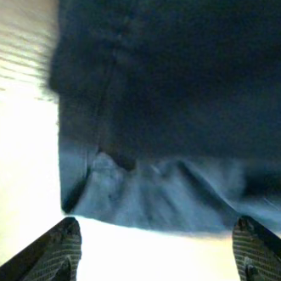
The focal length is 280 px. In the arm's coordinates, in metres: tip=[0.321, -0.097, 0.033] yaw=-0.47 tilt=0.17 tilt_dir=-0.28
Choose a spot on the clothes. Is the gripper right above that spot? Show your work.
Clothes: pixel (223, 92)
Going straight down, the gripper lands at: (140, 164)
Error right in the image ≈ 0.039 m
Error up in the image ≈ 0.036 m
Image right, in the arm's axes = (cos(yaw), sin(yaw)) = (cos(-0.47), sin(-0.47)) = (0.892, -0.453)
Image up, in the arm's axes = (-sin(yaw), cos(yaw)) = (0.453, 0.892)
Move = error right · image right + error up · image up = 0.039 · (0.892, -0.453) + 0.036 · (0.453, 0.892) = (0.051, 0.014) m
Goal = tip + move = (0.321, -0.097) + (0.051, 0.014) = (0.372, -0.083) m
Distance to move = √(0.051² + 0.014²) = 0.053 m
Lined up (within 0.02 m)? 0.053 ≥ 0.02, so no
